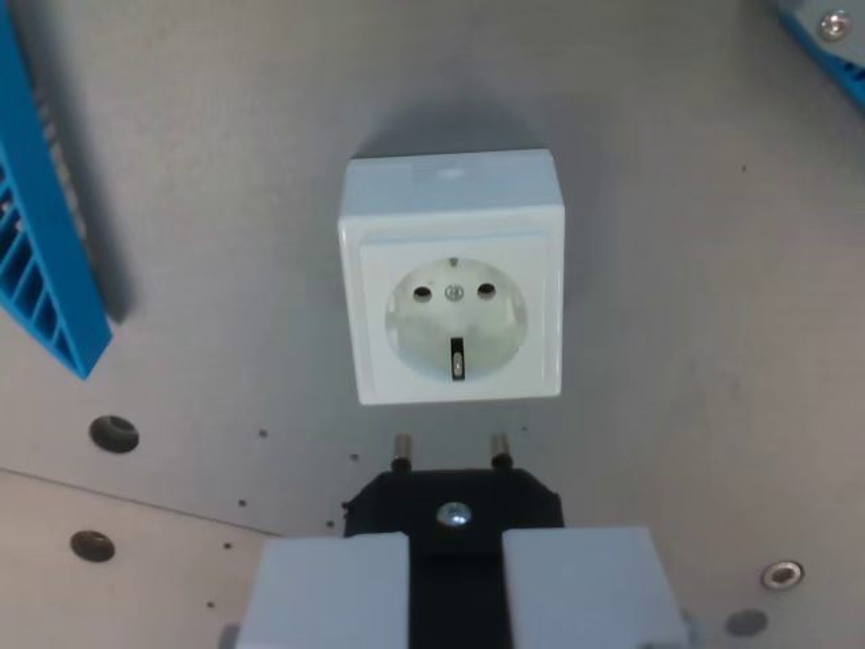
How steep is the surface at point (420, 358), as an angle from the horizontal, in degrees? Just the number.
61
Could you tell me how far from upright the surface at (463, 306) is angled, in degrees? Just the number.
85
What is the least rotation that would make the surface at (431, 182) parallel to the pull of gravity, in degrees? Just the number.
3
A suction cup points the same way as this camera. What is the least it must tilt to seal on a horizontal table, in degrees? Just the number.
29
